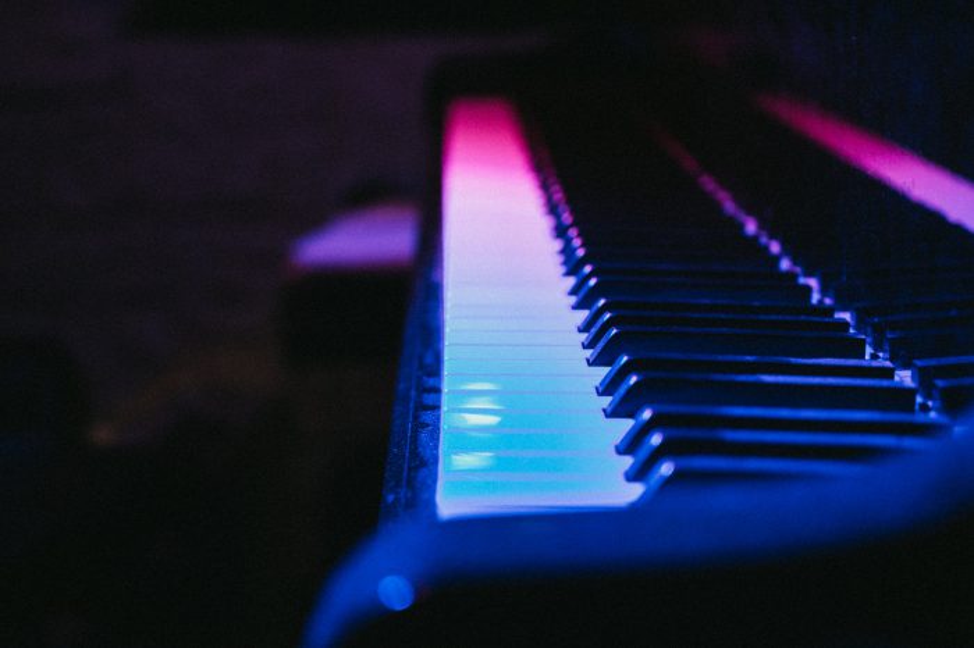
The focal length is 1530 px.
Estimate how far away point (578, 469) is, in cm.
43.6
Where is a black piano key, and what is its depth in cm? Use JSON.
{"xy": [757, 392], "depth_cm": 47.1}
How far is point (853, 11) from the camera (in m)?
0.672
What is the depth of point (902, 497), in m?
0.302
